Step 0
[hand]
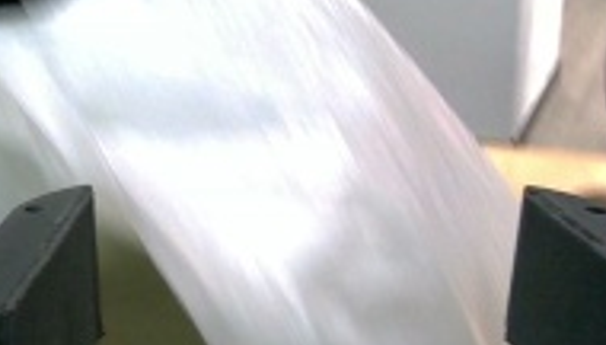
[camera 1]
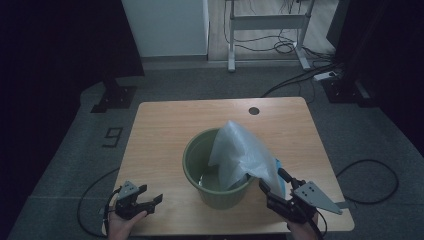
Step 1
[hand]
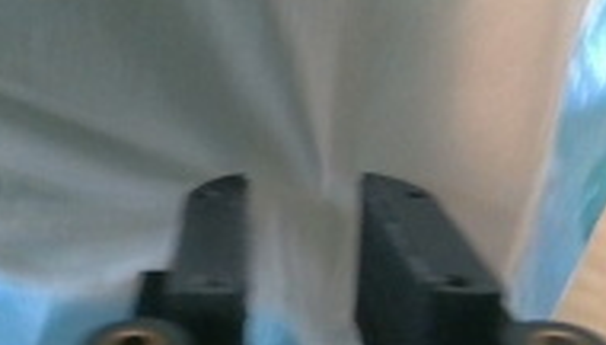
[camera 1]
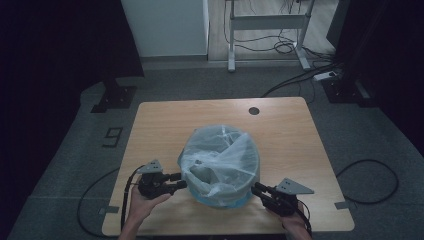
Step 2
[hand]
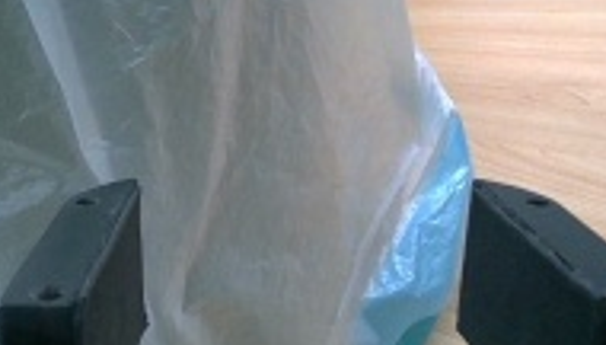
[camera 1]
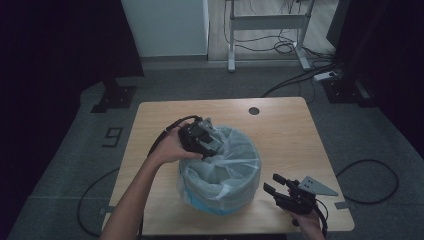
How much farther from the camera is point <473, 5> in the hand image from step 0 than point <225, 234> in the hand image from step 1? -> 5.7 feet
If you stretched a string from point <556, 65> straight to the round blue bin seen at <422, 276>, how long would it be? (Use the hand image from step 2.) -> 0.7 feet
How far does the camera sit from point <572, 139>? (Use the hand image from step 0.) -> 6.8 feet
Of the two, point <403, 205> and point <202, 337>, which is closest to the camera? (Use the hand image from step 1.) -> Point <202, 337>
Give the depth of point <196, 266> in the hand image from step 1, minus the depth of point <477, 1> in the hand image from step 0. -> -5.7 feet
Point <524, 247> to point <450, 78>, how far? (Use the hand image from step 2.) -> 1.1 feet
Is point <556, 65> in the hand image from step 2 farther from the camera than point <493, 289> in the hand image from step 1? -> Yes
